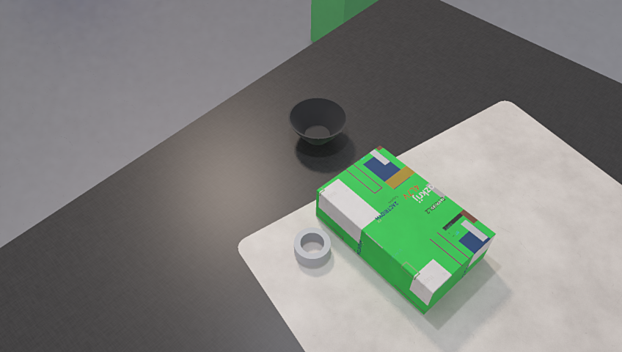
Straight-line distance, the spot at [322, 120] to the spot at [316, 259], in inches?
10
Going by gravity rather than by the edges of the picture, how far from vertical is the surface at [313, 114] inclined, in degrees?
33
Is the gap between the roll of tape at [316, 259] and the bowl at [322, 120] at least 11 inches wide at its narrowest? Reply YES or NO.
NO.
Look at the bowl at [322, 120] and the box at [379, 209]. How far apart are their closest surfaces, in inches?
3
